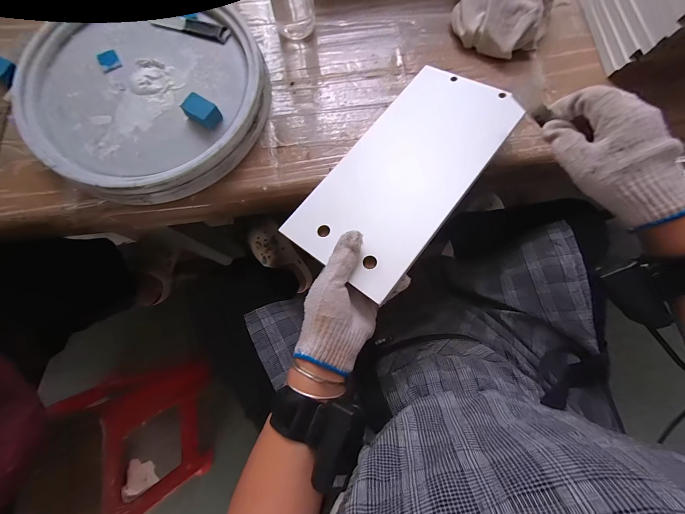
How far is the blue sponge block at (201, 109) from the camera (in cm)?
34.1
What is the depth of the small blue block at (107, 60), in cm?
36.6
